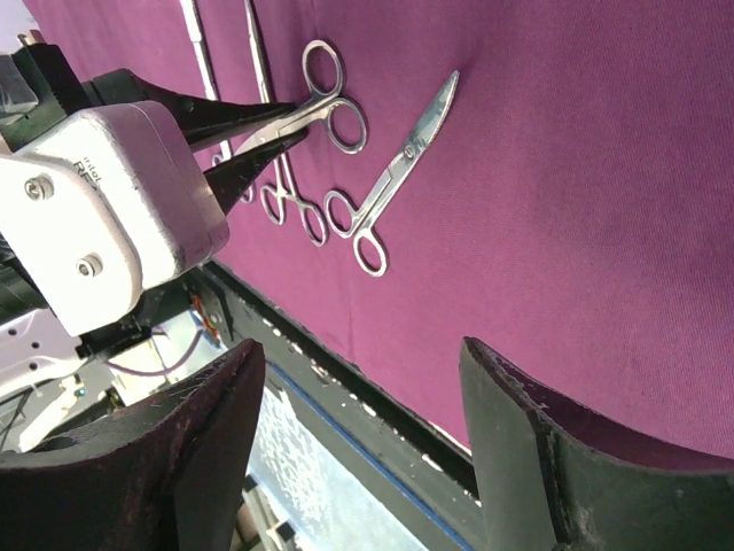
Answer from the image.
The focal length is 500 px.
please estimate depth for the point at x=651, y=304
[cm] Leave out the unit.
16.0
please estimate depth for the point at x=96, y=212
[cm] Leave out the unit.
11.3
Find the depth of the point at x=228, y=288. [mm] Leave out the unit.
511
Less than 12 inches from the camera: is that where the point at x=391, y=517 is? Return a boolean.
False
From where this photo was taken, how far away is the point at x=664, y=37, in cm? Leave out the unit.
12.4
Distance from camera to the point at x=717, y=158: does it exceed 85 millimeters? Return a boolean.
True
